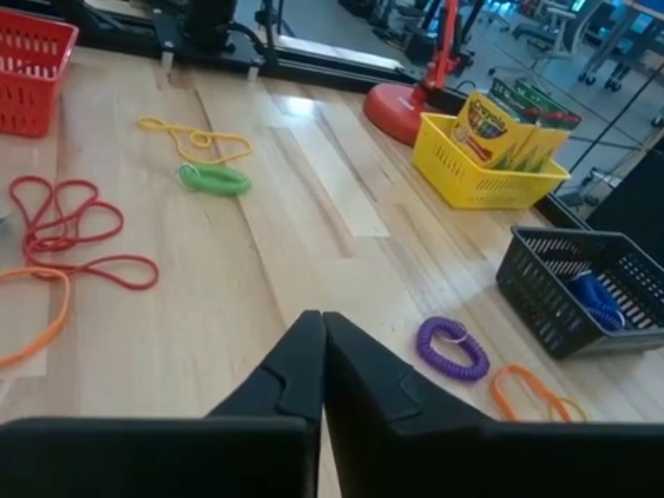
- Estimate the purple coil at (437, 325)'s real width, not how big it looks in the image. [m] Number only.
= 0.051
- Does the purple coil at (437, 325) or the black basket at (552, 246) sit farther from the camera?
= black basket
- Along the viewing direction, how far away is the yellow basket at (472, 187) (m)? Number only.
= 0.453
